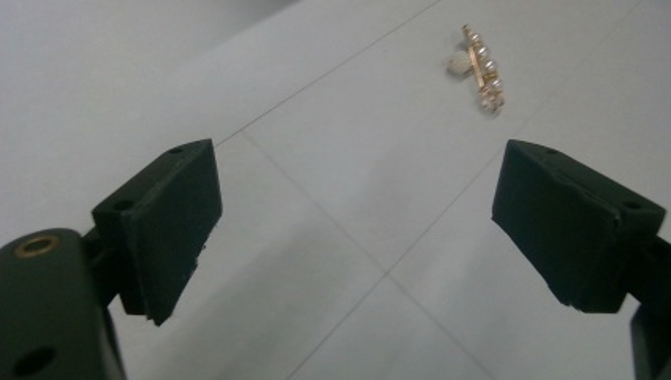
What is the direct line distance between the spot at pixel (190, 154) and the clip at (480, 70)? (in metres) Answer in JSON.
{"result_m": 0.164}
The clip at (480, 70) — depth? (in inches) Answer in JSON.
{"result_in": 7.3}
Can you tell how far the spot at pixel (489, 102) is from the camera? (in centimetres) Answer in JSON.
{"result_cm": 18.0}
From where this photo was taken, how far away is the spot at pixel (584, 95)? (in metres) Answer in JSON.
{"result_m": 0.193}
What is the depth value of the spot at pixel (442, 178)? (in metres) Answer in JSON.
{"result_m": 0.160}
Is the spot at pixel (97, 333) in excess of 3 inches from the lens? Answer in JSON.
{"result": false}
